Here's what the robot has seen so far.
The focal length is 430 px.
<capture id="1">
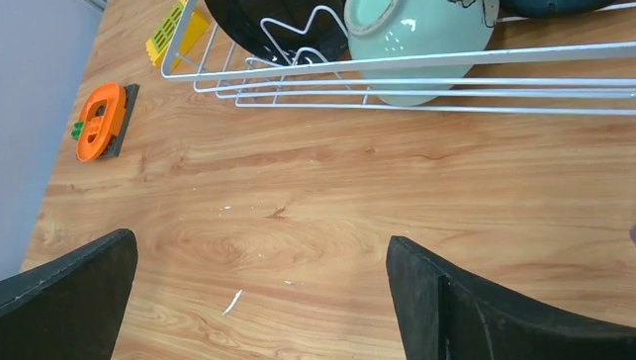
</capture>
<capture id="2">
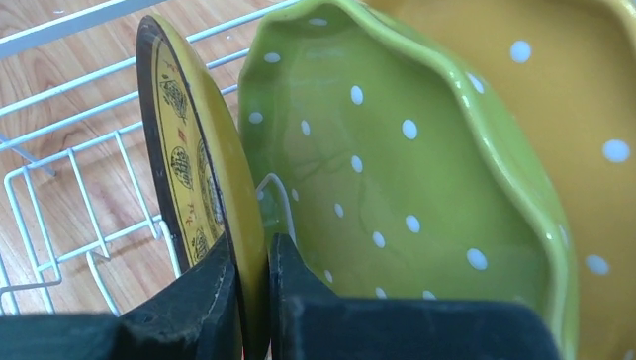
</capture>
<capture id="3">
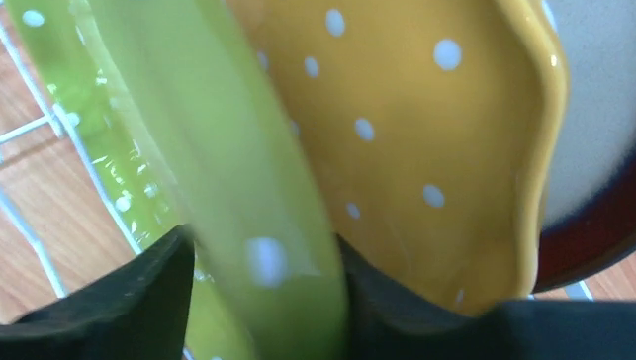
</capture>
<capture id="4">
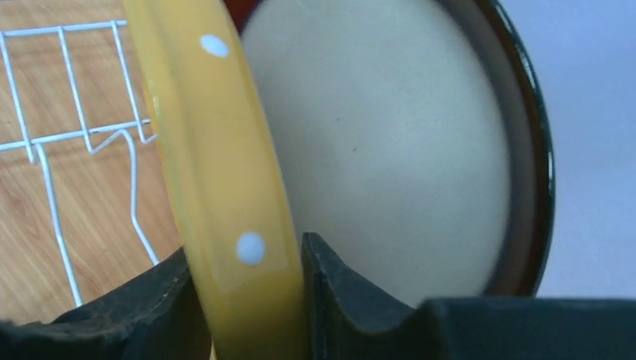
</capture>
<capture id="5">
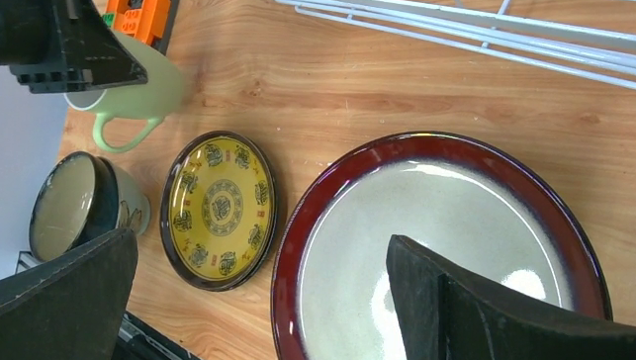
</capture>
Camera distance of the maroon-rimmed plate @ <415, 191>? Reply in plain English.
The depth of the maroon-rimmed plate @ <415, 191> is 10.6 inches.
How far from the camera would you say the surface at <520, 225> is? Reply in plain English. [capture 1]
By my estimate, the surface at <520, 225> is 11.8 inches from the camera.
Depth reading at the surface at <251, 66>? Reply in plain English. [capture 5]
The image puts the surface at <251, 66> at a depth of 16.8 inches.
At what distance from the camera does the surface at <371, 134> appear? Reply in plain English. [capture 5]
The depth at the surface at <371, 134> is 13.4 inches.
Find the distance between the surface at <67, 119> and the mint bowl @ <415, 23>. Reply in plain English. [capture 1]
The estimated distance from the mint bowl @ <415, 23> to the surface at <67, 119> is 31.6 inches.
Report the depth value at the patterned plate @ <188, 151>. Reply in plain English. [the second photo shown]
Looking through the camera, the patterned plate @ <188, 151> is about 7.4 inches away.
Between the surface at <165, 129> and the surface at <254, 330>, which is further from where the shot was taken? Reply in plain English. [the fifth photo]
Looking at the surface at <254, 330> and the surface at <165, 129>, the one further back is the surface at <165, 129>.
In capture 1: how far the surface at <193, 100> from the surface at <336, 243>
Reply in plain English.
The direct distance between the surface at <193, 100> and the surface at <336, 243> works out to 12.7 inches.
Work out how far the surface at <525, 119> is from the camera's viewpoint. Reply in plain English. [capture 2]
The distance between the lens and the surface at <525, 119> is 6.3 inches.
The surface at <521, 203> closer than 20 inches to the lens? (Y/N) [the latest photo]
Y
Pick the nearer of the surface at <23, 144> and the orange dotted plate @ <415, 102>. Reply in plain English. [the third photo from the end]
Of the surface at <23, 144> and the orange dotted plate @ <415, 102>, the one in front from the camera's view is the orange dotted plate @ <415, 102>.
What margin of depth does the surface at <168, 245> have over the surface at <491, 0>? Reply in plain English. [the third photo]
Taking the surface at <491, 0> as the reference, the surface at <168, 245> is farther away by 1.4 inches.
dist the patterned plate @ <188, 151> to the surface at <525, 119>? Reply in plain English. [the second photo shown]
The actual distance between the patterned plate @ <188, 151> and the surface at <525, 119> is close to 5.4 inches.
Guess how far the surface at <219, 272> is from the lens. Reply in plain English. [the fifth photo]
The surface at <219, 272> appears at a camera distance of 15.4 inches.
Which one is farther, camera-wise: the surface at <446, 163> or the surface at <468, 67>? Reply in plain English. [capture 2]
Of the surface at <446, 163> and the surface at <468, 67>, the one sitting further away is the surface at <446, 163>.
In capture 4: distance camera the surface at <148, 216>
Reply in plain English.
Looking through the camera, the surface at <148, 216> is about 10.2 inches away.
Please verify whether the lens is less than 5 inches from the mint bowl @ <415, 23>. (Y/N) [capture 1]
N
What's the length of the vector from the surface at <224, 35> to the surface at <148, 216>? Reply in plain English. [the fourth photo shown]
The vector from the surface at <224, 35> to the surface at <148, 216> has a length of 7.0 inches.
